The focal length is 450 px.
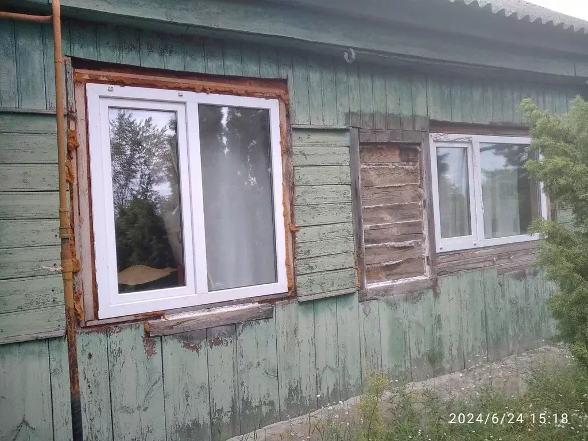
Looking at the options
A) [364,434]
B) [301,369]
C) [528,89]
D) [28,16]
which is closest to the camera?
[28,16]

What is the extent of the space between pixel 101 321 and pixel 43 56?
1528 mm

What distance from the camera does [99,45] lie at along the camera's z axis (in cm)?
269

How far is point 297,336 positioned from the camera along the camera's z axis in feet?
10.9

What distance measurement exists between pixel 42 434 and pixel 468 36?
430 centimetres

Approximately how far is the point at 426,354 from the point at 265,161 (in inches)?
88.5

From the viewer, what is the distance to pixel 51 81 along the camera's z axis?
253 centimetres

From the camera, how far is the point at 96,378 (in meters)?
2.61

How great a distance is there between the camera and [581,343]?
10.1 ft

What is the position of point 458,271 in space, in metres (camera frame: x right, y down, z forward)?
(1.56, 0.49, 4.30)

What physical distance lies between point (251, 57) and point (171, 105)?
700 millimetres

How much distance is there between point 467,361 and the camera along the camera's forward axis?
427 centimetres

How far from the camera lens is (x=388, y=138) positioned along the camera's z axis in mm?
3854

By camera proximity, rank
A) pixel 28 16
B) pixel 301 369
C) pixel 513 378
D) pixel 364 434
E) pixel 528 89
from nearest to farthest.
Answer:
pixel 28 16, pixel 364 434, pixel 301 369, pixel 513 378, pixel 528 89

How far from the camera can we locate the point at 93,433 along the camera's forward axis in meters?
2.61

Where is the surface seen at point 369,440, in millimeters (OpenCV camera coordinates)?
(449, 1305, 2689)

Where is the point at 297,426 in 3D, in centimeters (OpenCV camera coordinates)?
(2, 145, 318)

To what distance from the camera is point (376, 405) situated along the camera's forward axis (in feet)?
9.40

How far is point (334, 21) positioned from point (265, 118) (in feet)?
2.90

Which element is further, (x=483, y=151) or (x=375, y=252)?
(x=483, y=151)

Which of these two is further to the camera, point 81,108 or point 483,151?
point 483,151

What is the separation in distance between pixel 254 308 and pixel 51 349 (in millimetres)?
1242

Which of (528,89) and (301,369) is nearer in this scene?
(301,369)
